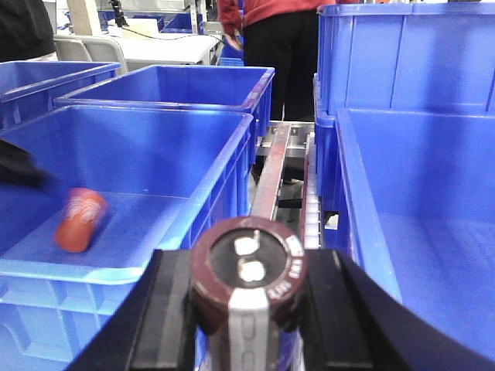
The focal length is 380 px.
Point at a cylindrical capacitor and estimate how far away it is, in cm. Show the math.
Pixel: (248, 260)
Endpoints: (192, 293), (299, 293)
Size in pixels = 299 - 192 = 107 px
Physical size ≈ 2.5 cm
Distance = focal length × physical size / size in pixels = 380 × 2.5 / 107 = 8.9 cm
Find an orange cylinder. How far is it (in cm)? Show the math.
Pixel: (87, 208)
Endpoints: (64, 215), (96, 226)
Size in pixels = √((96 - 64)² + (226 - 215)²) = 34 px
Physical size ≈ 4.5 cm
Distance = focal length × physical size / size in pixels = 380 × 4.5 / 34 = 50.3 cm
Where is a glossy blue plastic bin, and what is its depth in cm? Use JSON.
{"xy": [168, 170], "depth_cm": 64.2}
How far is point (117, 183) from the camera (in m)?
0.668
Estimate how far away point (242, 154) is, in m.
0.525
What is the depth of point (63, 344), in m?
0.266
